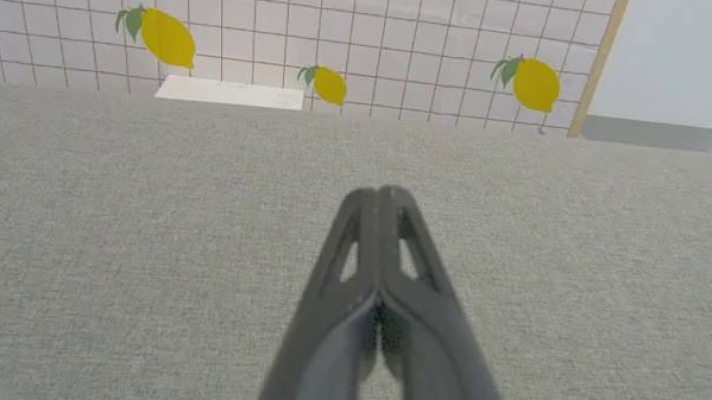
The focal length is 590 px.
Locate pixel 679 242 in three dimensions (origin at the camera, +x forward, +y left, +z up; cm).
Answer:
(33.2, -18.5, -2.4)

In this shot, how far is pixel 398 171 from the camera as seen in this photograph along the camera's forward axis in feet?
1.178

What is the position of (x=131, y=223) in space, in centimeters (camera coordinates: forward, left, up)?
(28.5, 11.1, -1.1)

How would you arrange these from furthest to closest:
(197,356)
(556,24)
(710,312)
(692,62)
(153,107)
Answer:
(692,62) > (556,24) > (153,107) > (710,312) > (197,356)

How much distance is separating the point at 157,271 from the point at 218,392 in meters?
0.070

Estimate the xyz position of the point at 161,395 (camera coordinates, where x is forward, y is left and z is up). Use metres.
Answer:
(0.211, 0.070, -0.070)

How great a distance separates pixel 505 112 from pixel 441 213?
0.690 meters

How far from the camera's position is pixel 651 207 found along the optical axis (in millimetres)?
364

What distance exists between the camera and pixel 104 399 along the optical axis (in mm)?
207

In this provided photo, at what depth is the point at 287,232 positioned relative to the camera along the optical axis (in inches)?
11.51

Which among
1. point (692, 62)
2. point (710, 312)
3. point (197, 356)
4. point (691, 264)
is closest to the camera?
point (197, 356)

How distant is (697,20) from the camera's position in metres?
1.057

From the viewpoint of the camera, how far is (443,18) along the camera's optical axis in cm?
87.0

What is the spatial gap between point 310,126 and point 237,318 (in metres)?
0.187

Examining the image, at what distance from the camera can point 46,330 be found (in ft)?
0.742

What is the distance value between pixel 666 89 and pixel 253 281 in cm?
113.6

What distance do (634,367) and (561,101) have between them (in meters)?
0.778

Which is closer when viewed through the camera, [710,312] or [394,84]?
[710,312]

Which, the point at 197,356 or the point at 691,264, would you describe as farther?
the point at 691,264

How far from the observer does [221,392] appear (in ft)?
0.707

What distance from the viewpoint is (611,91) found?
3.748ft

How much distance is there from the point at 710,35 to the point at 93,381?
1218 millimetres
